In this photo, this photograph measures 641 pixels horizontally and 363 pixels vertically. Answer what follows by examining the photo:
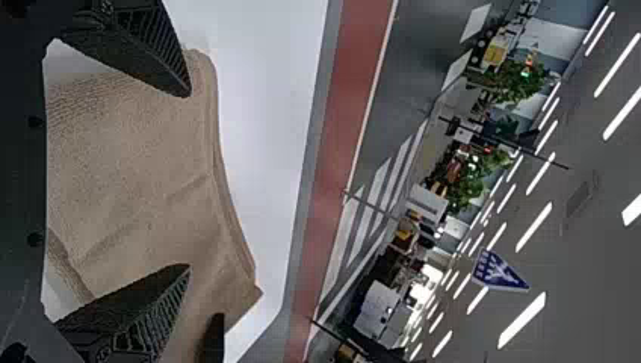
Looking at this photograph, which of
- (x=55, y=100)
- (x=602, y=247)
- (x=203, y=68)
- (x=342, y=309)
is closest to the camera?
(x=55, y=100)

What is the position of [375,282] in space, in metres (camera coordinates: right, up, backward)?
(1.369, -2.540, -8.146)

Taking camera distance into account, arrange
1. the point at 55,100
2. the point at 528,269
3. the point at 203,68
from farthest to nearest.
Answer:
the point at 528,269 → the point at 203,68 → the point at 55,100

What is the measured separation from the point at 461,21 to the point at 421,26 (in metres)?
2.19

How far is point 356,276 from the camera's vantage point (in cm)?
697.4

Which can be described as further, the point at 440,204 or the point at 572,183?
the point at 440,204

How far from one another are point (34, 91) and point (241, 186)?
1.272 feet

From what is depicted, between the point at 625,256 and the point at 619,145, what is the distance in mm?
2181

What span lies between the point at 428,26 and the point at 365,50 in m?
1.68

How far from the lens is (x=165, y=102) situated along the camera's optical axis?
0.30 metres

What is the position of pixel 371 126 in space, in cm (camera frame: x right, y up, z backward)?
(56.2, 60.0, -365.5)

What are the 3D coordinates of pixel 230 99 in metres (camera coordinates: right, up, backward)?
(-0.106, 0.096, -0.386)

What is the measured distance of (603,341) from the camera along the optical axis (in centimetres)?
282.3

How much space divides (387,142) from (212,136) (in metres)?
4.39

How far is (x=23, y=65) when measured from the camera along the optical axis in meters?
0.10

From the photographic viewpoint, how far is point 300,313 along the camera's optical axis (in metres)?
4.55

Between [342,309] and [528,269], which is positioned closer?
[528,269]

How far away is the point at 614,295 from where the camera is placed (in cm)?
297.4

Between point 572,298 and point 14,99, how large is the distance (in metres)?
4.79

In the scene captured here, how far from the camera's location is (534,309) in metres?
4.33

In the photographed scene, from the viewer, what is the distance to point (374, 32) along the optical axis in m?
2.65

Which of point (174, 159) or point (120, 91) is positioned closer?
point (120, 91)

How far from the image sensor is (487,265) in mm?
3099
